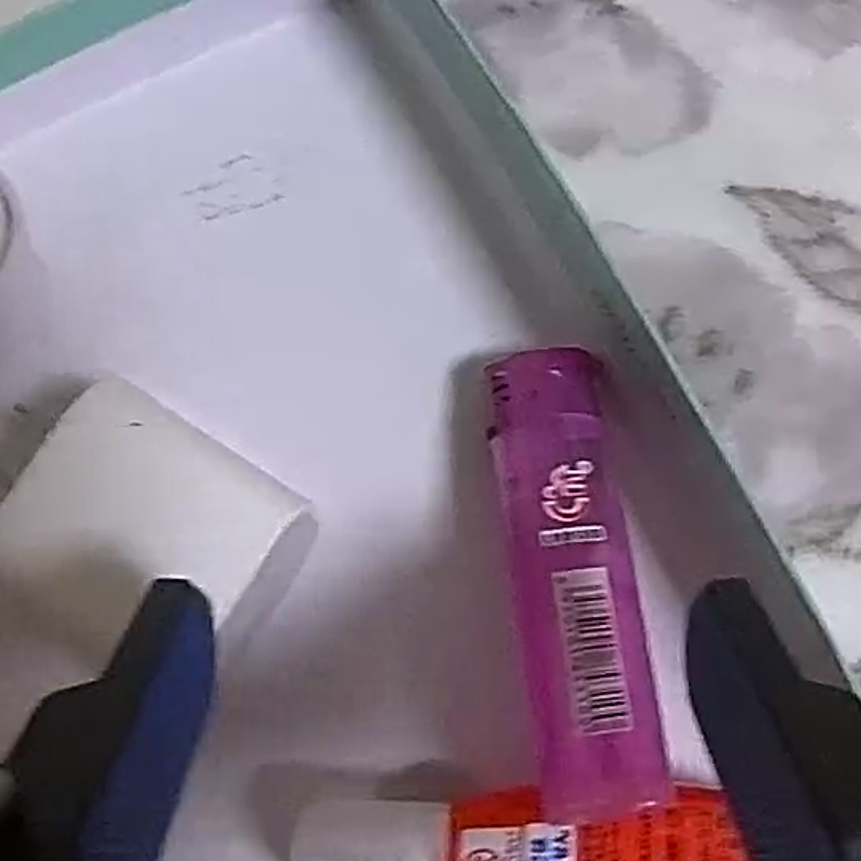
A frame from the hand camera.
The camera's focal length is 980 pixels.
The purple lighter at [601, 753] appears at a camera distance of 13 centimeters.
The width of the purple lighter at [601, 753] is 2 centimeters.
